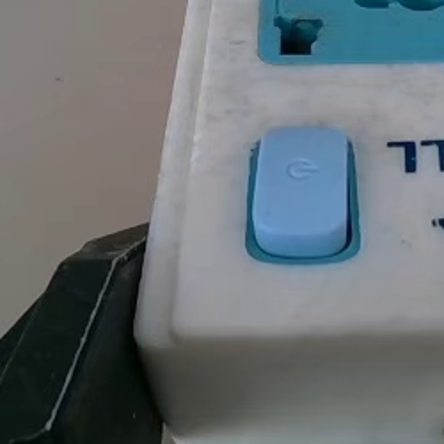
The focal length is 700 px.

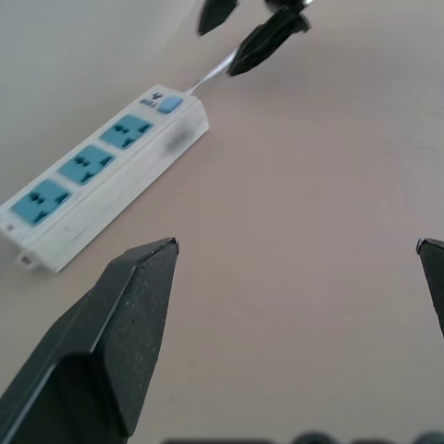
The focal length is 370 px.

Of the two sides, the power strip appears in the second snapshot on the left.
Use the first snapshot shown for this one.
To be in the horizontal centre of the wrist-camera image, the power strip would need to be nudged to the left.
